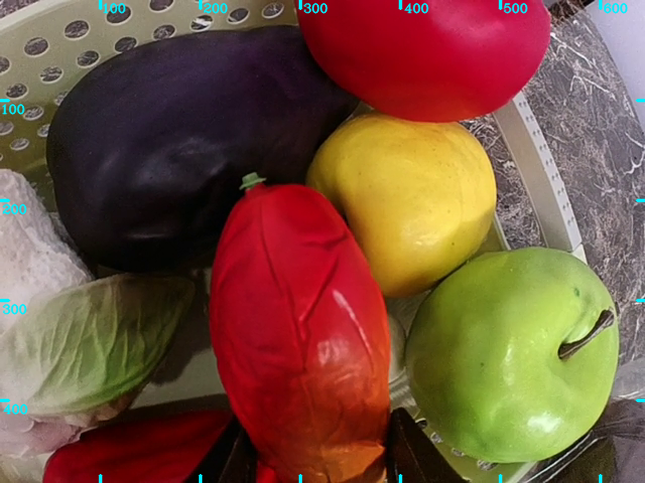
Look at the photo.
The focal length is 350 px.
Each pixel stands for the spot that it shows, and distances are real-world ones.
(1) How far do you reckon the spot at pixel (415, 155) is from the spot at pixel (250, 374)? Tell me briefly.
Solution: Best guess: 8.0 cm.
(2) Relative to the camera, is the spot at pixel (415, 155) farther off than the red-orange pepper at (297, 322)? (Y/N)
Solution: Y
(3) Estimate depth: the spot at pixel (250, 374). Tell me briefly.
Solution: Roughly 7.0 cm from the viewpoint.
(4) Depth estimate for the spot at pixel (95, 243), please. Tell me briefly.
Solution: Looks like 8.1 cm.
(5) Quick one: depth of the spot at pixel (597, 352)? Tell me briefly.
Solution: Approximately 8.1 cm.
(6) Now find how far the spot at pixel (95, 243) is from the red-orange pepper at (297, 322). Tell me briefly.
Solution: That's roughly 6.0 cm.
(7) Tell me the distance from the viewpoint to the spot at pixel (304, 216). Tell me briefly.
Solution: Looks like 7.5 cm.
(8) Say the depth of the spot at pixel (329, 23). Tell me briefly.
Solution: Maybe 7.7 cm.
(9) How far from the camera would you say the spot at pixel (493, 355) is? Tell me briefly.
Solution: It's roughly 7.9 cm from the lens.
